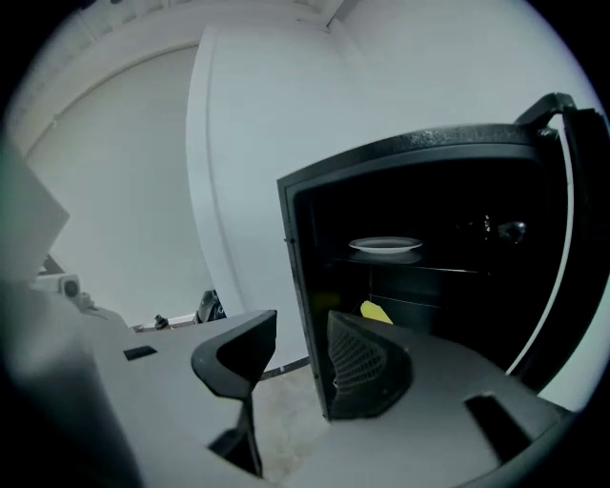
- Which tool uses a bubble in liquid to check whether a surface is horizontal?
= A spirit level
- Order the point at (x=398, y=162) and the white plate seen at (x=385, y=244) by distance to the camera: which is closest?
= point at (x=398, y=162)
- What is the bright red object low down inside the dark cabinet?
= It's yellow, not red.
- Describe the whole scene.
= A gripper with two dark fingertips is in front of an open black cabinet with a shelf inside. A pale dish rests on the shelf, and something yellow is visible lower down. Plain, light-coloured walls stand behind it.
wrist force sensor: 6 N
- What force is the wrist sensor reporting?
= 6 N
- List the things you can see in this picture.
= There is an open black cabinet with a shelf, a pale plate, a yellow object, a shiny dark item, two gripper fingers and light walls.
